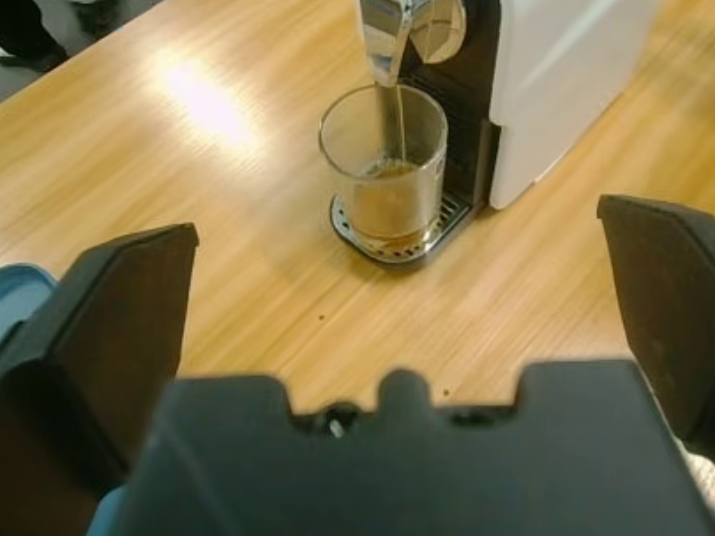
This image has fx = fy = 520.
Is the separation between pixel column 7, row 501 and the camera under 7 inches?
A) No
B) Yes
Answer: B
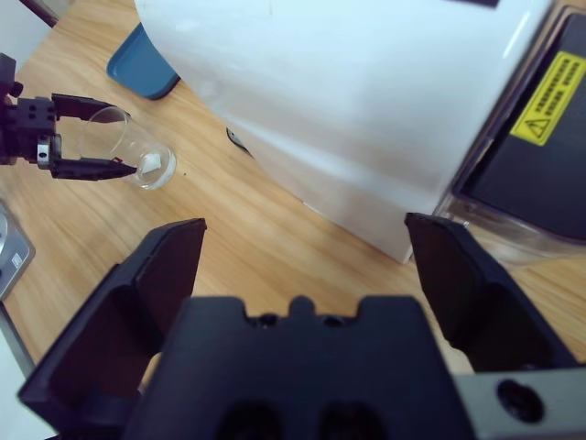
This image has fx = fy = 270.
Is the separation between pixel column 192, row 210 and the camera under 20 inches?
A) No
B) Yes
Answer: B
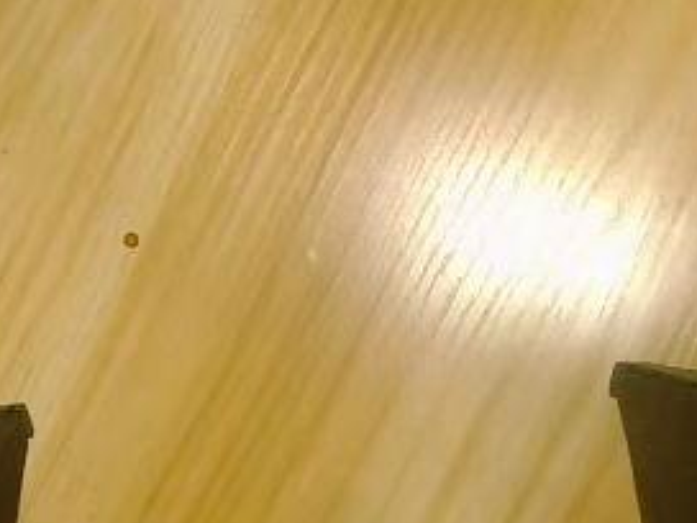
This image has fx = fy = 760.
Is the separation between pixel column 55, row 203 and the camera under 3 inches?
A) Yes
B) No
Answer: B
